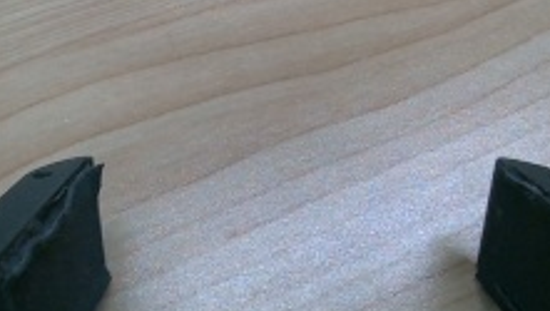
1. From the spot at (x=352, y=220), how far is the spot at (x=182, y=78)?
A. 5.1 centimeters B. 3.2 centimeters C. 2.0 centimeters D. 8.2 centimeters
A
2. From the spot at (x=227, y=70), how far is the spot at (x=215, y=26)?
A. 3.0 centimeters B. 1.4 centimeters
B
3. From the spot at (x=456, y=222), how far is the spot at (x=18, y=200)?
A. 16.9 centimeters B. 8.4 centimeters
B
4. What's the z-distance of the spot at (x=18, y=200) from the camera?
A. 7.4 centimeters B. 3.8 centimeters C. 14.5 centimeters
A
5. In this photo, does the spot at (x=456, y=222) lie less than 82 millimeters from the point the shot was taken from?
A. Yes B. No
B
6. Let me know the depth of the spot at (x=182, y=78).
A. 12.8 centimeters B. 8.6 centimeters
A
